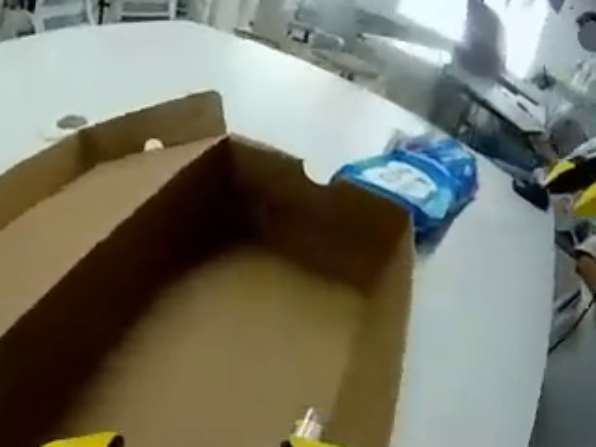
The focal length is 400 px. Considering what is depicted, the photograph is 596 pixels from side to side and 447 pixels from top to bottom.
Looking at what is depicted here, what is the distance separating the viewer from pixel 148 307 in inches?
9.77

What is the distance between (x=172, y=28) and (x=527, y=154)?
5.345 feet

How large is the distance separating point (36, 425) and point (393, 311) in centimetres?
20.8

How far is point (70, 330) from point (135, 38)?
84.5 centimetres

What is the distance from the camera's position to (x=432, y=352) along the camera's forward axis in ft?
0.995

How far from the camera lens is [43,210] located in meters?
0.252

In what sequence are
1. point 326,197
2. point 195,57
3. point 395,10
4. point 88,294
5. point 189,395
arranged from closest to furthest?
1. point 88,294
2. point 189,395
3. point 326,197
4. point 195,57
5. point 395,10

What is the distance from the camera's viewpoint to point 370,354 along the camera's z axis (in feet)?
0.730

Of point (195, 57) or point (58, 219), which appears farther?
point (195, 57)

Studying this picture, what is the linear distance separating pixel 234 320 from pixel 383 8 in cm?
448.1

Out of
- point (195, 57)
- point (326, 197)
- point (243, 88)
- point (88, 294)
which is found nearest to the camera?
point (88, 294)

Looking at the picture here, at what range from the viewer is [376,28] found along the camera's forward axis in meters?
3.962

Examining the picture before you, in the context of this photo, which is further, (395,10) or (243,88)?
(395,10)

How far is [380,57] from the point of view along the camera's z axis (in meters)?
2.526

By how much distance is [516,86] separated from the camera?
1.543 meters

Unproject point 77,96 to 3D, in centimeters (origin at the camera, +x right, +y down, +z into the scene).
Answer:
(-30.7, -19.3, 48.5)

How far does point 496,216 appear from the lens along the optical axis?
565 millimetres

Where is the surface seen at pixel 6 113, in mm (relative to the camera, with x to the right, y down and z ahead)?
(-375, -160, 404)

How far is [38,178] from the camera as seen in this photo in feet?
0.912

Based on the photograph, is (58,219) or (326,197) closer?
(58,219)

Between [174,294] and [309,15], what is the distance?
381.6 cm

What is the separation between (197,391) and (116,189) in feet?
0.454

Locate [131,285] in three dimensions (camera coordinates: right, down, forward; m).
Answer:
(-0.100, 0.037, 0.221)
